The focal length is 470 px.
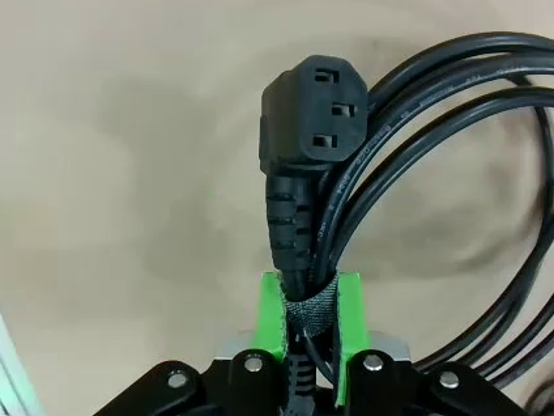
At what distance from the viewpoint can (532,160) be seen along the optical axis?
0.642ft

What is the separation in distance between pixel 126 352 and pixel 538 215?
217mm

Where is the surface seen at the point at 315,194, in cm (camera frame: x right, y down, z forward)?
(1.0, -0.4, 12.8)

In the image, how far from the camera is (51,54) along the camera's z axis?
0.552ft

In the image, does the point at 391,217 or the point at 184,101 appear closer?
the point at 184,101

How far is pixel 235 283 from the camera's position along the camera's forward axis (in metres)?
0.212

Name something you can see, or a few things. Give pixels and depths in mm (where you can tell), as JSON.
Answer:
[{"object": "plug", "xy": [312, 113], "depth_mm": 110}, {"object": "coiled power cable", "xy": [497, 165]}]

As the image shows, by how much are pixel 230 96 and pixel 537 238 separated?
16.2 centimetres

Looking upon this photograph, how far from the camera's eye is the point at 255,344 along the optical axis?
0.386 ft

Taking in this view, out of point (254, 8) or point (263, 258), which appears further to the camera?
point (263, 258)

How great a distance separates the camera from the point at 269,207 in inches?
5.04

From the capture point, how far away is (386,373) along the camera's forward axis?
0.336 feet

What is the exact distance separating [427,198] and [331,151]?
104 millimetres

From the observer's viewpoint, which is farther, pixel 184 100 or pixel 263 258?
pixel 263 258

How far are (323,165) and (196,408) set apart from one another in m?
0.065

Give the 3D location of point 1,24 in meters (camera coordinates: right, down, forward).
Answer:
(-0.113, -0.076, 0.161)

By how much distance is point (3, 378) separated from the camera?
41.6 centimetres

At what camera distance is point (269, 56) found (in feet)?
0.574
